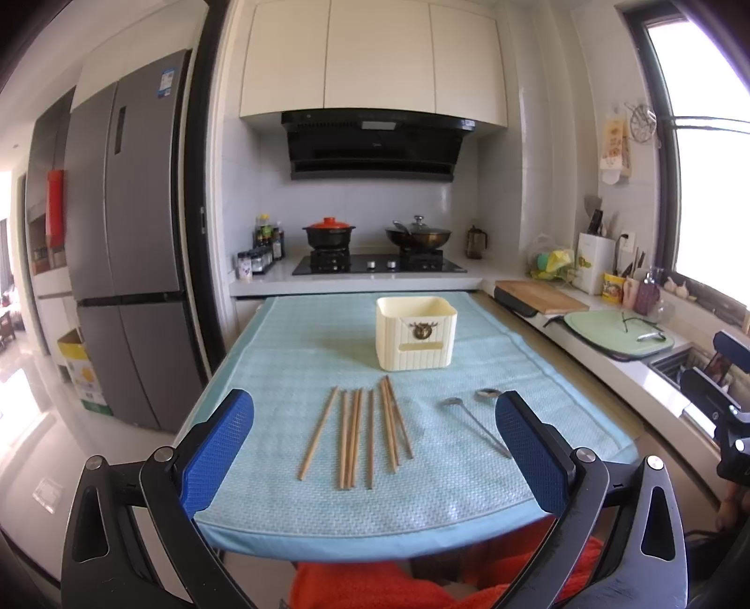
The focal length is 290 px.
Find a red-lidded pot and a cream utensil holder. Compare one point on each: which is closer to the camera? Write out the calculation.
Red-lidded pot: pixel (329, 233), depth ≈ 124.7 cm
Cream utensil holder: pixel (415, 328), depth ≈ 57.4 cm
Compare the depths: 57.4 < 124.7
Answer: cream utensil holder
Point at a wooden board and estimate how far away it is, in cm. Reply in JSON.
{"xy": [537, 294], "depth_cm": 85.9}
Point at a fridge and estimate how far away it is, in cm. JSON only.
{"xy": [131, 244], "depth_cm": 86.7}
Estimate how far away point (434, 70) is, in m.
0.974
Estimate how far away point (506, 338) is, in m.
0.744
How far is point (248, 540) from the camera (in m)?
0.241
